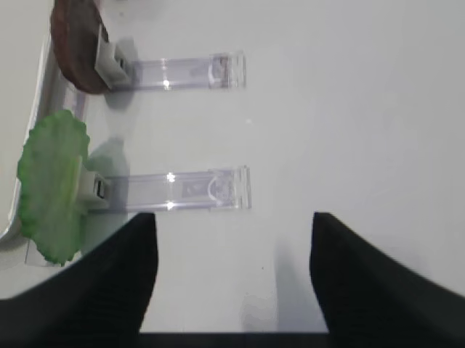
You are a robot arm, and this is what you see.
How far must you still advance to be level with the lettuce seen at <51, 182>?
13.0 cm
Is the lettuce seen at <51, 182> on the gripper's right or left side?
left
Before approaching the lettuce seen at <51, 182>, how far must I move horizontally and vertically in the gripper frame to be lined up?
left by 13.1 cm, down by 4.0 cm
